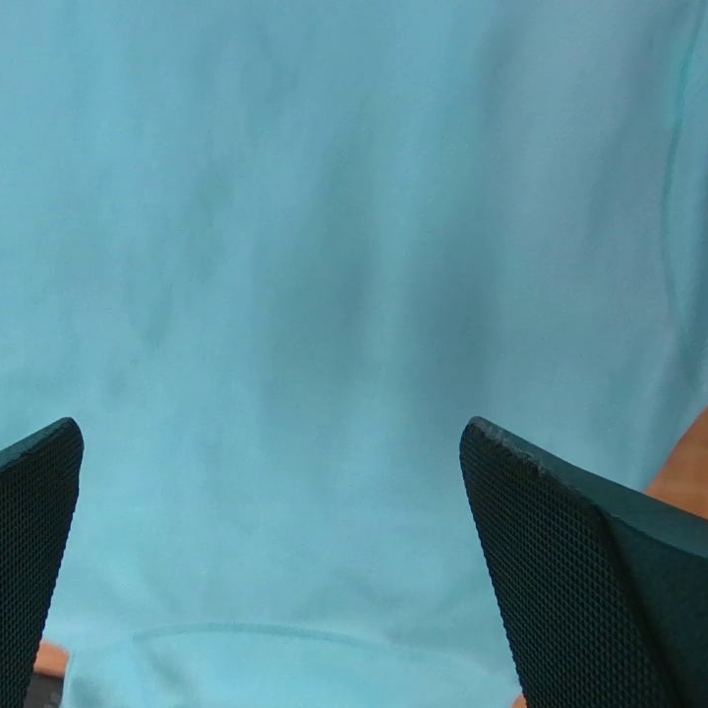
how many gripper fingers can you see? Two
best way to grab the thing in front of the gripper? Pinch a fold or an edge and lift slowly, since it's soft and will drape.
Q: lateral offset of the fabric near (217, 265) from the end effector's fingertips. Left by 20 millimeters.
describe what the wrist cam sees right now A light blue piece of cloth fills most of the view, with soft wrinkles and seam-like lines near the bottom and right. Dark textured gripper fingers come in from the lower left and lower right. Bits of an orange-brown surface show at the edges.
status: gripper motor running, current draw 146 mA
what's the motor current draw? 146 mA
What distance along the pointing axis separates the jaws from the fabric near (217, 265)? Around 82 millimeters.
